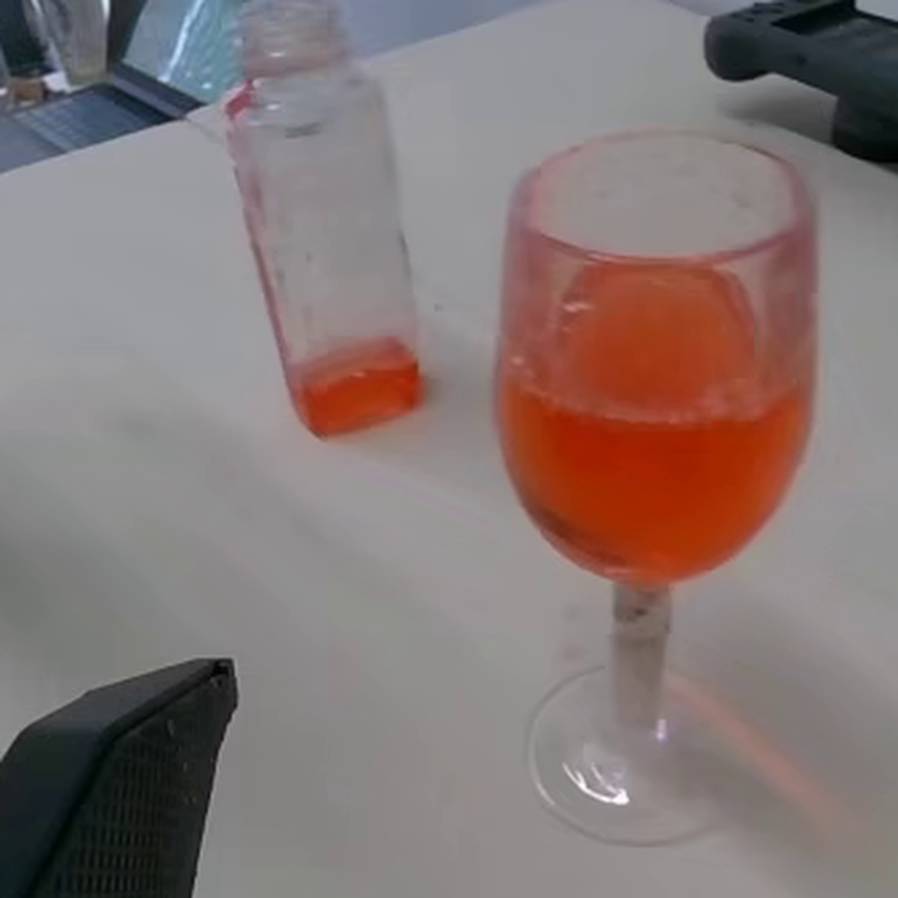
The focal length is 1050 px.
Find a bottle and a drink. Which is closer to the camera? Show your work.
Bottle: at (313, 131), depth ≈ 37.5 cm
Drink: at (654, 430), depth ≈ 20.6 cm
Depths: 20.6 < 37.5
Closer to the camera: drink
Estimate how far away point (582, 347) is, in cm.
20.3
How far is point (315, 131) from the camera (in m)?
0.38
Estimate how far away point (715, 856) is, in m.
0.29
